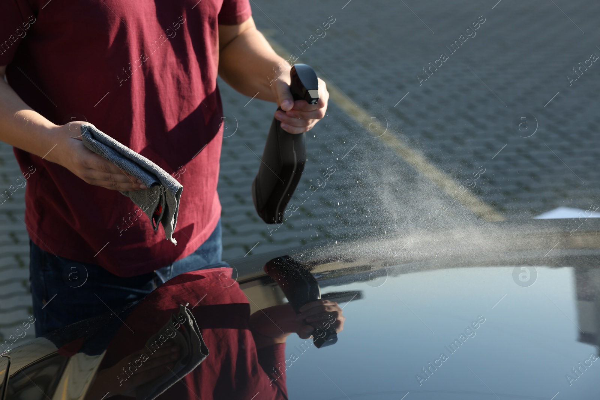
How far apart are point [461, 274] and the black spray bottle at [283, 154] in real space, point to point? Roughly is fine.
0.4 metres or so.

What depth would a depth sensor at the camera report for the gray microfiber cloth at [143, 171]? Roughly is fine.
The gray microfiber cloth at [143, 171] sits about 1.2 metres away.

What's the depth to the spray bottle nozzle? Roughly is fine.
Roughly 1.4 metres from the viewpoint.

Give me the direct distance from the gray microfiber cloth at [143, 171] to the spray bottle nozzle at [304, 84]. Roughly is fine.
That's roughly 0.3 metres.

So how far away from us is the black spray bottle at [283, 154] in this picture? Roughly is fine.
It's 1.5 metres away.

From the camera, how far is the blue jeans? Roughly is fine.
That's 1.4 metres.

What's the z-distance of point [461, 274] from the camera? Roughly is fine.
Approximately 1.2 metres.

